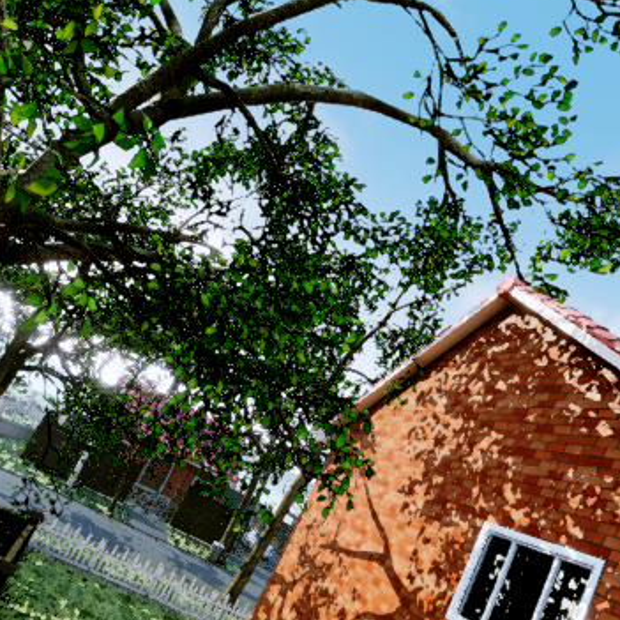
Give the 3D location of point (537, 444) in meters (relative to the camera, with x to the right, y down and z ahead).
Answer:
(3.09, 1.87, 7.72)

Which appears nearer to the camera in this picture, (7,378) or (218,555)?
(7,378)

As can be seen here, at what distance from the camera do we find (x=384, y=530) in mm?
9774

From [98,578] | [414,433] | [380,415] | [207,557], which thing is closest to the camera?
[414,433]

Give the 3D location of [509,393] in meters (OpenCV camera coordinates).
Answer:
(3.10, 1.35, 8.91)

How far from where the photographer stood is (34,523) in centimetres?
987

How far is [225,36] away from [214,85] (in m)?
0.74

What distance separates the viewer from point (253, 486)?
102 feet

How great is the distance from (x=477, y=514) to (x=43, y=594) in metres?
11.2

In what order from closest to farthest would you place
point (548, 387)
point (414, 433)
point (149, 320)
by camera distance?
point (149, 320) → point (548, 387) → point (414, 433)

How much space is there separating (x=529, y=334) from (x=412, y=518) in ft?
11.7

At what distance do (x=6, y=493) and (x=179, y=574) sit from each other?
7766mm

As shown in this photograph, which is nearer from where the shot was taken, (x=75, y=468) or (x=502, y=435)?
(x=502, y=435)

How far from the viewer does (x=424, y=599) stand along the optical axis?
7.85 meters

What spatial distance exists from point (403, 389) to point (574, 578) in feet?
20.4

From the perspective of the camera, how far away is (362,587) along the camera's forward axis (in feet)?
30.7

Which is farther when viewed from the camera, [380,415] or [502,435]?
[380,415]

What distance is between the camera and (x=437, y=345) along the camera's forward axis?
37.4 ft

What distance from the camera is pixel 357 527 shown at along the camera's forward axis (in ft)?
34.9

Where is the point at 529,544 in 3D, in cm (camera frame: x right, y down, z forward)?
(269, 292, 684)

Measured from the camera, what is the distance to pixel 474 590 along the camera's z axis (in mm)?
7377

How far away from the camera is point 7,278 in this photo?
1917 cm

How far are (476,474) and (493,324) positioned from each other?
3.09 metres
